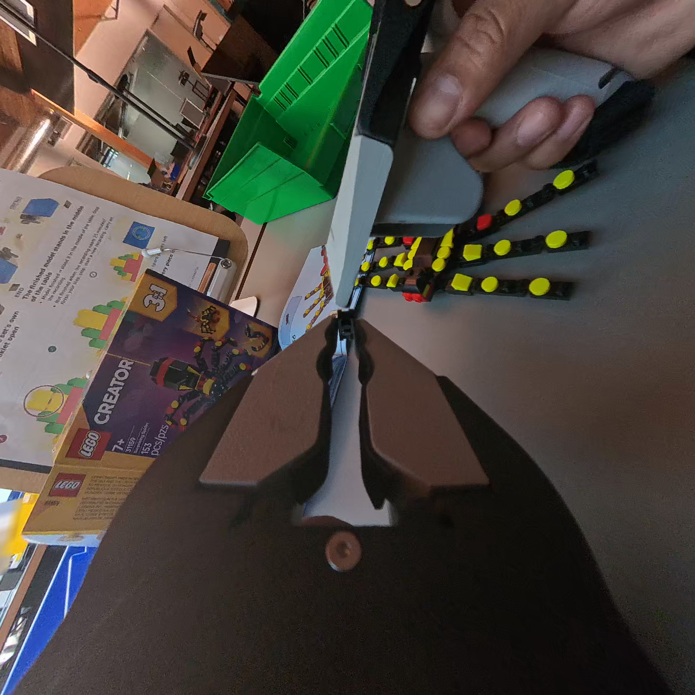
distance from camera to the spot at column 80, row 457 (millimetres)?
207 millimetres, roughly.
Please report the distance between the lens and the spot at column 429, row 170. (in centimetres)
Its depth is about 11.8 centimetres.
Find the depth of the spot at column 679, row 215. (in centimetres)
Close to 11.9 centimetres.
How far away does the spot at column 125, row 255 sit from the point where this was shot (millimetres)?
The depth is 333 millimetres.
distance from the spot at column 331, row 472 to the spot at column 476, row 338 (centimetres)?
It comes to 13.2 centimetres.
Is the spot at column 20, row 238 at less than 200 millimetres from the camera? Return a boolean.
false
